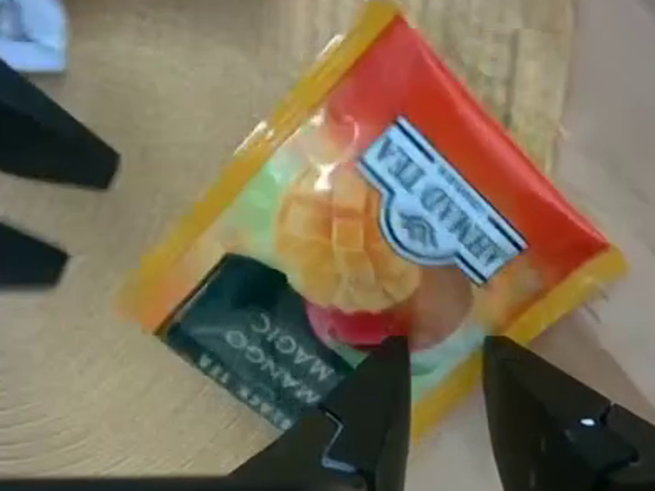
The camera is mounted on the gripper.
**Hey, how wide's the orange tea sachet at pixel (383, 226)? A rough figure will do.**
7 centimetres

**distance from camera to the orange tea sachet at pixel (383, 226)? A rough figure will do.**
10 centimetres

